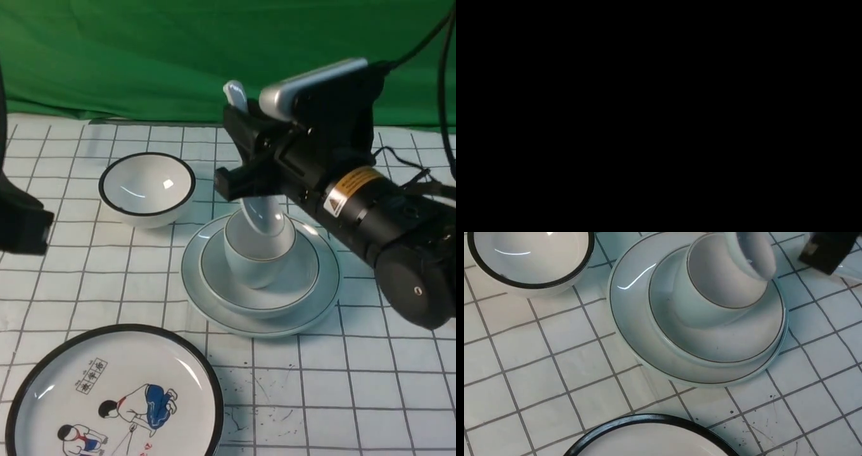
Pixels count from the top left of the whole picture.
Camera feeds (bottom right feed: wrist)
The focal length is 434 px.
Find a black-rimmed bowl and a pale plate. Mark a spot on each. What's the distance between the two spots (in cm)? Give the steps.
Black-rimmed bowl: pixel (531, 239), depth ≈ 43.0 cm
Pale plate: pixel (632, 317), depth ≈ 42.5 cm
Difference in the image plane ≈ 12.7 cm
Depth difference = 43.0 − 42.5 = 0.5 cm
Total distance = √(difference in the image plane² + depth difference²) = √(12.7² + 0.5²) = 12.7 cm
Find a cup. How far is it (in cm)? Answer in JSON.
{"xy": [709, 287], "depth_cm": 38.1}
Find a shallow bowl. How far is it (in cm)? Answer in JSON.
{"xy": [732, 340], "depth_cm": 41.6}
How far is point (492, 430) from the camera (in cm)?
37.8
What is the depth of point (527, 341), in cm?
41.4
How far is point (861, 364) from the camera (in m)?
0.449
